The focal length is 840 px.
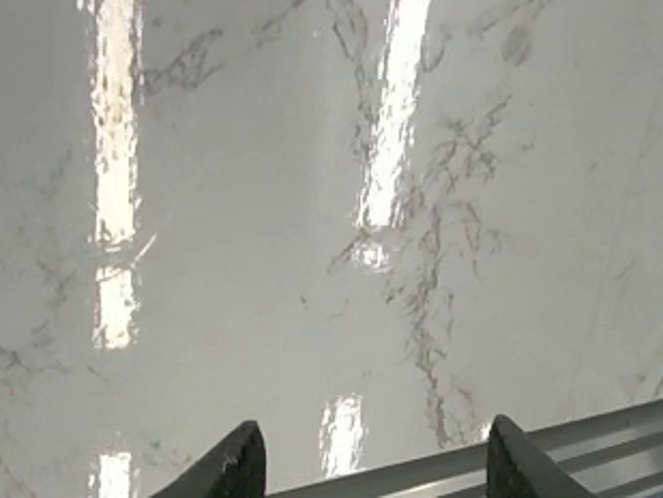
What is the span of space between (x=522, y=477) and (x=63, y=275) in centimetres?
16.4

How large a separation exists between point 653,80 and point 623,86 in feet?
0.057

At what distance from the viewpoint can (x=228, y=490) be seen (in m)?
0.109

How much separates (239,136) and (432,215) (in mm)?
81

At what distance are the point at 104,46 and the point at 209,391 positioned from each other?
0.376 ft

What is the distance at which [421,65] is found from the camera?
27.1cm

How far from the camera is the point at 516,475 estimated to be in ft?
0.369

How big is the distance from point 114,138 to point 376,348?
0.125 meters

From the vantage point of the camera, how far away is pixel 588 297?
358 millimetres

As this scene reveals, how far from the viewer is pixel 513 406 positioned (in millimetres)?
363

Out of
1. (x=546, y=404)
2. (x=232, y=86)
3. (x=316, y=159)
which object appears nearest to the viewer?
(x=232, y=86)

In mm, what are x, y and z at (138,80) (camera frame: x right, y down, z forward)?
(-50, -44, 229)

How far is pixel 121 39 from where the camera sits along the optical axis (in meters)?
0.223

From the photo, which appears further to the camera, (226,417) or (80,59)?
(226,417)

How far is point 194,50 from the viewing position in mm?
234

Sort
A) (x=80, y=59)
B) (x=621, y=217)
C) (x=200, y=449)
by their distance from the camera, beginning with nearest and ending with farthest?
1. (x=80, y=59)
2. (x=200, y=449)
3. (x=621, y=217)

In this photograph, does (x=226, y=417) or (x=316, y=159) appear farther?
(x=226, y=417)

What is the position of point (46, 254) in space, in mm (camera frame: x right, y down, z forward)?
(-77, 2, 233)

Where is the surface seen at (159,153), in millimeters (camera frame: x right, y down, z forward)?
(-47, -26, 239)

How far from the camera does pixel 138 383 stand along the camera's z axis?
0.263 meters

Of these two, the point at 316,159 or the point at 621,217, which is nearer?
the point at 316,159

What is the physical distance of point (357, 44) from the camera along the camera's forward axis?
0.256 meters

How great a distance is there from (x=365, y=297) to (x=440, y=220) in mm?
38
